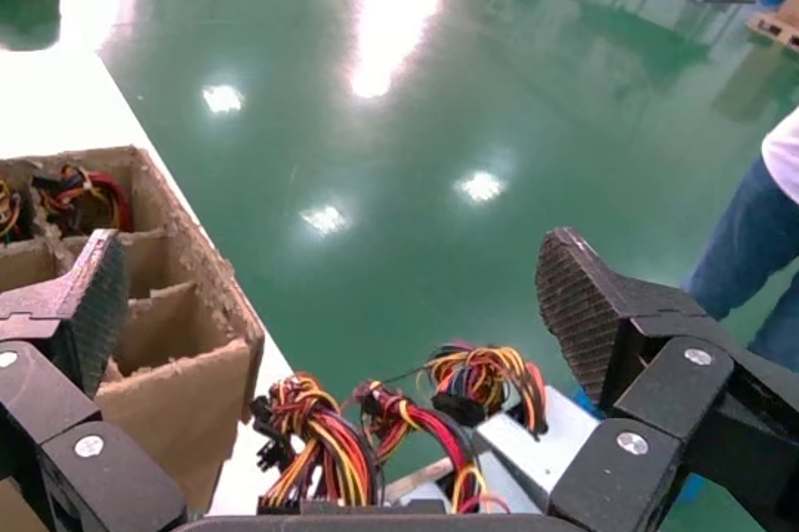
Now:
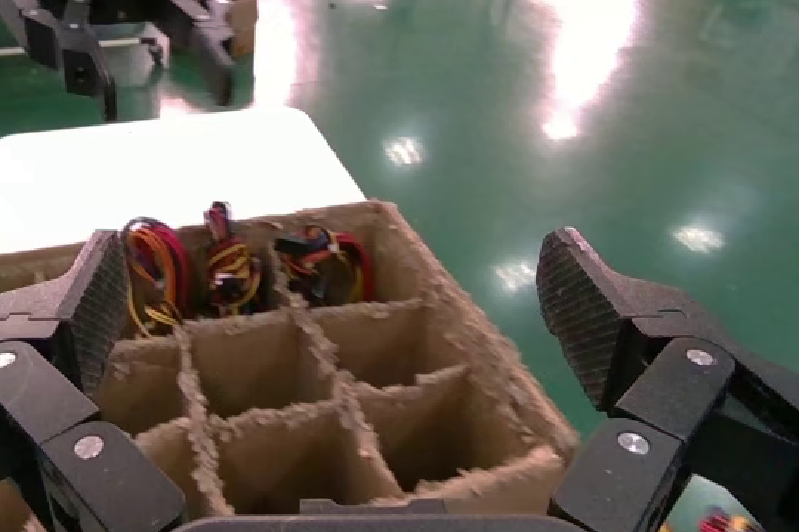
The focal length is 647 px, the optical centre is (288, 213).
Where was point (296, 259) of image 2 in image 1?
[54, 195]
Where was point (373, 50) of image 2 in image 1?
out of view
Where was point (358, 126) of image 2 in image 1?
[171, 72]
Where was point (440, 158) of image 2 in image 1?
[249, 108]
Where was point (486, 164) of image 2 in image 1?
[289, 116]
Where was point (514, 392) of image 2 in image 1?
[224, 300]
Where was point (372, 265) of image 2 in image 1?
[129, 201]
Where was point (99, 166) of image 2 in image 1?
out of view
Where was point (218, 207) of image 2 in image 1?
out of view
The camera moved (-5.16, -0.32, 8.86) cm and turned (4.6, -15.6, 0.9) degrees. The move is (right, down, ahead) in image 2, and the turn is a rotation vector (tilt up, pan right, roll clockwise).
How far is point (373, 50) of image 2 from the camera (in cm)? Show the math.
Match in image 1: out of view, so can't triangulate
Depth by eye ≈ 350.1 cm
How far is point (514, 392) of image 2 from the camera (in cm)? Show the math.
Match in image 1: (224, 300)
Lens distortion: small
Without the rotation = (224, 300) rotated by (-4.6, 15.6, -0.9) degrees = (404, 355)
Shift in x = 404 - 514 = -110 px
Pixels from centre = 404 - 288 = 116 px
Depth = (focal length * move right - pixels from centre * move ahead) / shift = (647 * (-5.16) - 116 * 8.86) / (-110) = (-3338.52 - 1027.76) / (-110) = -4366.28 / (-110) = 39.7 cm
